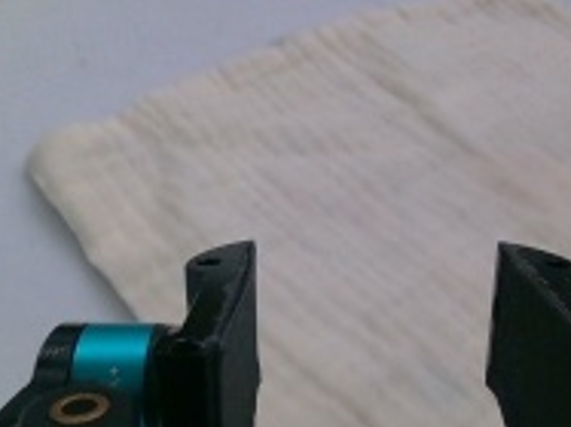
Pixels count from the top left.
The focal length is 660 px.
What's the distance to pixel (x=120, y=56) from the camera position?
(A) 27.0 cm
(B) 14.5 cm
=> A
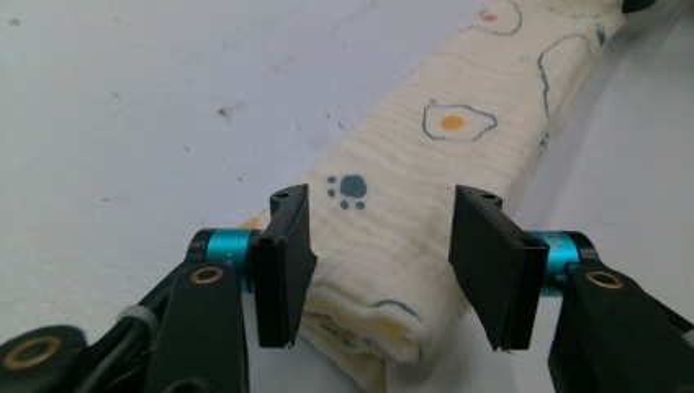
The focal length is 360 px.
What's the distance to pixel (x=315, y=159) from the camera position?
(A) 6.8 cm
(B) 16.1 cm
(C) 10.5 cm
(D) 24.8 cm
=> B
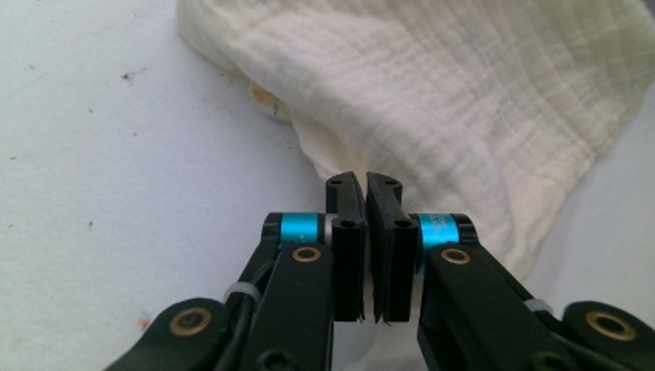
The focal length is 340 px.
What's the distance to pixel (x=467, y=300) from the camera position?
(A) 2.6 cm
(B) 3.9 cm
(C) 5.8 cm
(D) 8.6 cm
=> C
